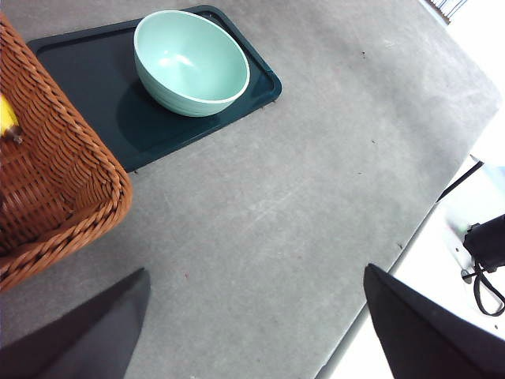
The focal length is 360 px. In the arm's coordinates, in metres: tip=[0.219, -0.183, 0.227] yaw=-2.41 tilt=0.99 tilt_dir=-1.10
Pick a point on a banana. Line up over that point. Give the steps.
Banana: pixel (11, 130)
Spot straight below the gripper: (161, 363)
Offset right in the picture ≈ -0.142 m
Offset up in the picture ≈ 0.142 m
Picture right, in the arm's axes = (cos(yaw), sin(yaw)) = (cos(-2.41), sin(-2.41)) = (-0.744, -0.668)
Picture up, in the arm's axes = (-sin(yaw), cos(yaw)) = (0.668, -0.744)
Move = offset right × picture right + offset up × picture up = -0.142 × (-0.744, -0.668) + 0.142 × (0.668, -0.744) = (0.201, -0.011) m
Target = tip + move = (0.219, -0.183) + (0.201, -0.011) = (0.420, -0.194) m
Distance to move = √(0.201² + (-0.011)²) = 0.201 m
Already lined up (within 0.02 m)? 0.201 ≥ 0.02, so no
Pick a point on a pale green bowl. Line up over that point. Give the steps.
Pale green bowl: pixel (192, 66)
Spot straight below the gripper: (161, 363)
Offset right in the picture ≈ -0.016 m (measured in the arm's xy plane; from this camera angle, the point appears right of the landing spot)
Offset up in the picture ≈ 0.315 m
Picture right, in the arm's axes = (cos(yaw), sin(yaw)) = (cos(-2.41), sin(-2.41)) = (-0.744, -0.668)
Picture up, in the arm's axes = (-sin(yaw), cos(yaw)) = (0.668, -0.744)
Move = offset right × picture right + offset up × picture up = -0.016 × (-0.744, -0.668) + 0.315 × (0.668, -0.744) = (0.222, -0.224) m
Target = tip + move = (0.219, -0.183) + (0.222, -0.224) = (0.441, -0.407) m
Distance to move = √(0.222² + (-0.224)²) = 0.315 m
Already lined up (within 0.02 m)? 0.315 ≥ 0.02, so no
